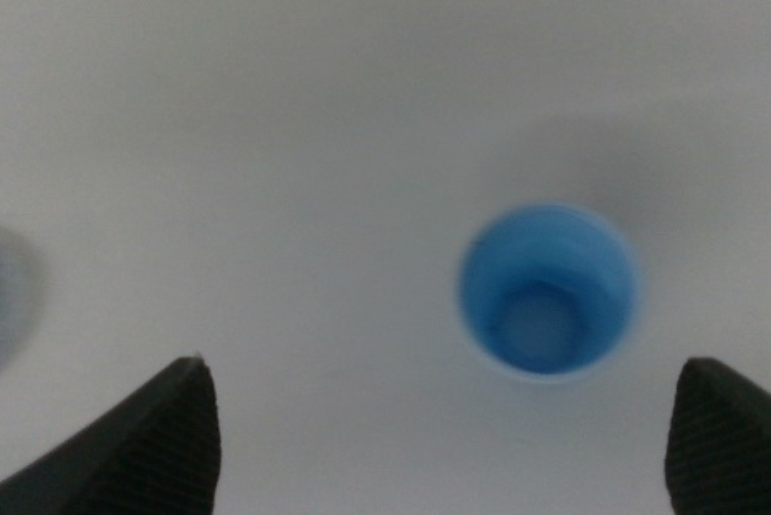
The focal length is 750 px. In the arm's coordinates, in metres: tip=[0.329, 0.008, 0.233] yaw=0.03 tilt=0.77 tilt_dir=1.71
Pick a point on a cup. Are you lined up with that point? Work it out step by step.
Cup: at (550, 292)
Going straight down, the gripper lands at: (471, 504)
Gap right in the image ≈ 0.042 m
Gap up in the image ≈ 0.093 m
Image right, in the arm's axes = (cos(yaw), sin(yaw)) = (cos(0.03), sin(0.03)) = (1.000, 0.030)
Image up, in the arm's axes = (-sin(yaw), cos(yaw)) = (-0.030, 1.000)
Move = gap right × image right + gap up × image up = 0.042 × (1.000, 0.030) + 0.093 × (-0.030, 1.000) = (0.039, 0.094) m
New position = tip + move = (0.329, 0.008) + (0.039, 0.094) = (0.368, 0.102) m
Length of the move = √(0.039² + 0.094²) = 0.102 m
Lined up (within 0.02 m)? 0.102 ≥ 0.02, so no
